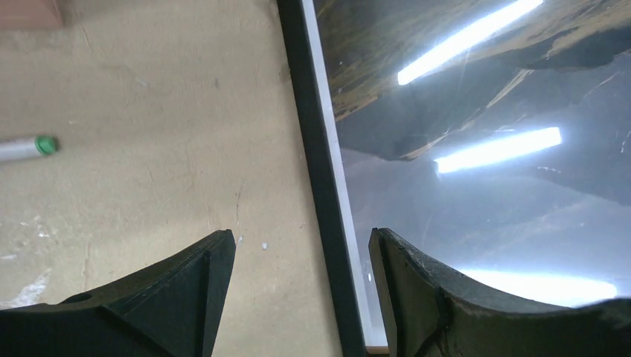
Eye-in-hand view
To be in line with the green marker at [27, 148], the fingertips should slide 17.7 centimetres left.
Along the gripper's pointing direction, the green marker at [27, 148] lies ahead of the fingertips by 6.8 centimetres.
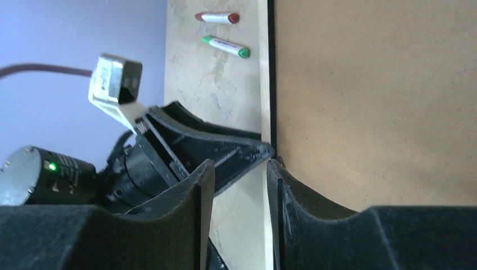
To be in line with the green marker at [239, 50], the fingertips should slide 0.3 centimetres left.
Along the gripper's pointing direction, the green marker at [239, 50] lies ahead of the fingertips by 19.1 centimetres.
